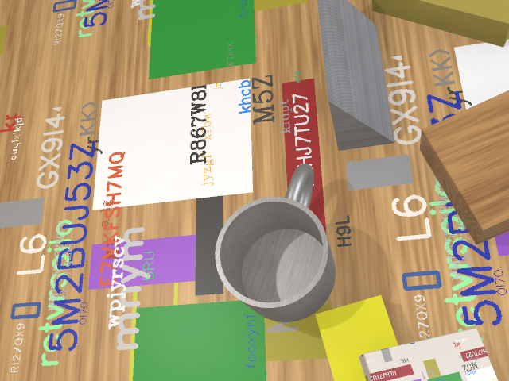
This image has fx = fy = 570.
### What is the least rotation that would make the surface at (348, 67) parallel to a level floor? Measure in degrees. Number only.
60

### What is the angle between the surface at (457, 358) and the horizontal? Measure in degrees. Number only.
22

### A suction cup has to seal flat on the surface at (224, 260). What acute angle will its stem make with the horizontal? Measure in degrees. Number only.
1

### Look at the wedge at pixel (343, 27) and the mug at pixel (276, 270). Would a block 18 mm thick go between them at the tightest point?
Yes.

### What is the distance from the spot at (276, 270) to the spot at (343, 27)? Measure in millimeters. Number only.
193

